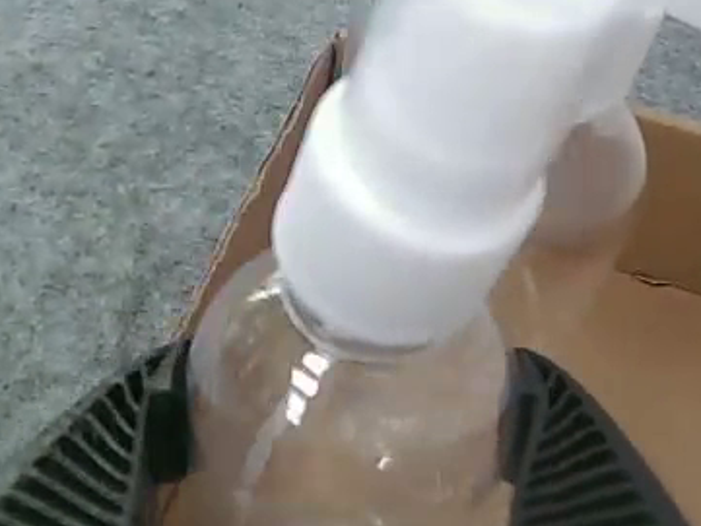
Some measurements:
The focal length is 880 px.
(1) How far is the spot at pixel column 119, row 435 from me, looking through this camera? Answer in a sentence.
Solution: It's 10.5 centimeters away.
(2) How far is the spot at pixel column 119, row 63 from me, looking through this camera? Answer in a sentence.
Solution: It's 27.8 centimeters away.
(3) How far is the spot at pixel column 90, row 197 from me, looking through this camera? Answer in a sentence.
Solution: It's 24.5 centimeters away.
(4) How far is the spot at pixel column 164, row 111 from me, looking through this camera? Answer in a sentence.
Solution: It's 27.1 centimeters away.
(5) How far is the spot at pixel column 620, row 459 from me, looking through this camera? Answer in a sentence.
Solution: It's 10.4 centimeters away.
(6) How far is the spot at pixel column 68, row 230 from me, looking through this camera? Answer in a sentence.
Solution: It's 23.7 centimeters away.
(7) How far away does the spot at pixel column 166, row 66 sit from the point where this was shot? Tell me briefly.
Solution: Maybe 28.2 centimeters.
